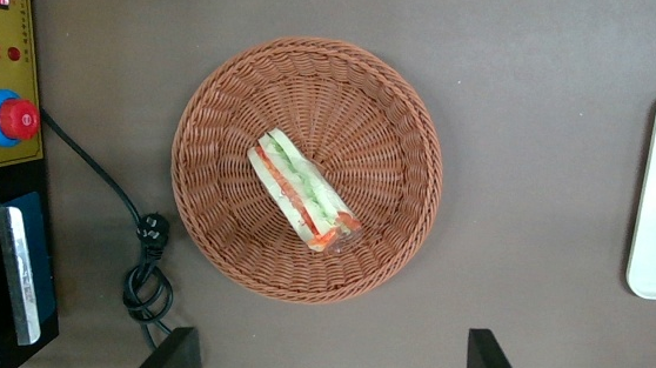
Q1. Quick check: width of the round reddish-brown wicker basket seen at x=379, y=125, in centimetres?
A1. 29.2 centimetres

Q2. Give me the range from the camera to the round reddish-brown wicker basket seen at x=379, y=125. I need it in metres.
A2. 0.526 metres

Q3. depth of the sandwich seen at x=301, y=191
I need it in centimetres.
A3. 45.9 centimetres

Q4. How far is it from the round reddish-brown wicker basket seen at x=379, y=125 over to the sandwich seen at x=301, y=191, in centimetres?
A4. 12.8 centimetres

